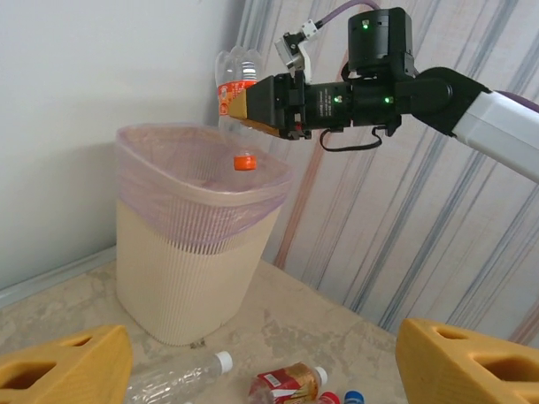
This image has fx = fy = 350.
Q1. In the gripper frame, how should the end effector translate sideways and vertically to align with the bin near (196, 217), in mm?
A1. To center the bin near (196, 217) on the tool axis, the gripper moves 80 millimetres to the left and 128 millimetres down.

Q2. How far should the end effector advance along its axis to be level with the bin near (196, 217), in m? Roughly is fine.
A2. Along the gripper's pointing direction, the bin near (196, 217) lies ahead of the fingertips by 0.32 metres.

